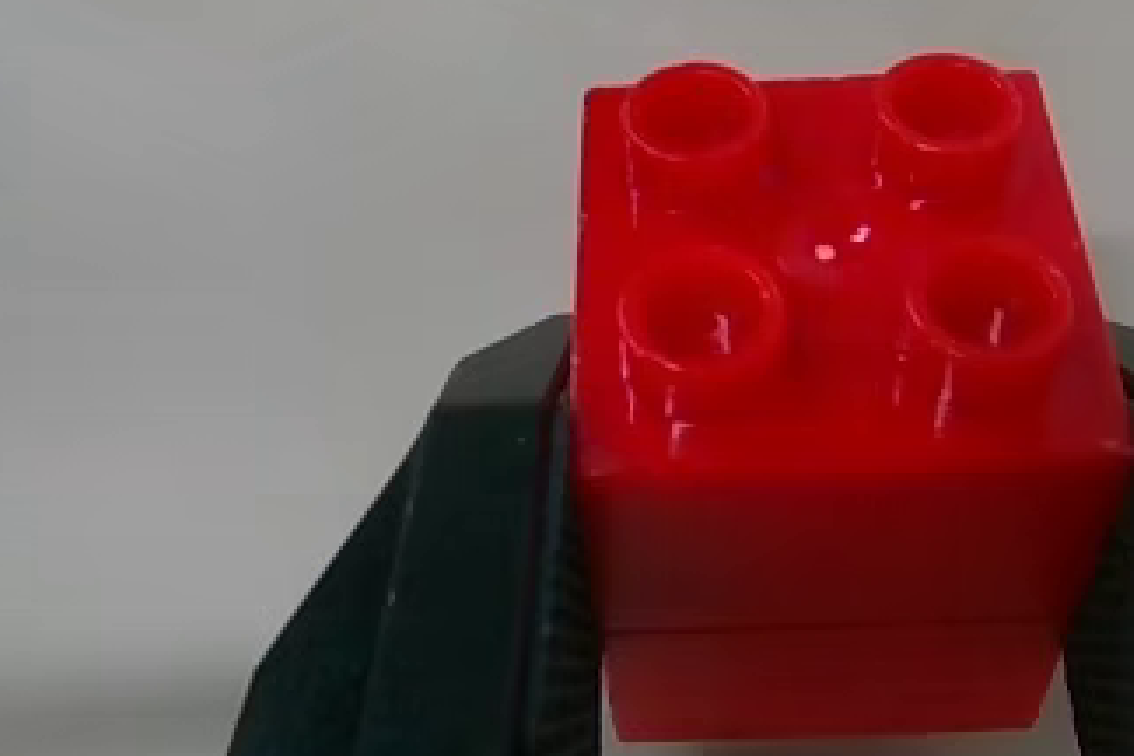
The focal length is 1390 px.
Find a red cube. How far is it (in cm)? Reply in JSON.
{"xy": [841, 393], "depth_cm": 7.4}
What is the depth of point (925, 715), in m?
0.09
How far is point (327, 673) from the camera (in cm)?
6.3
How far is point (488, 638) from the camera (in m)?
0.06
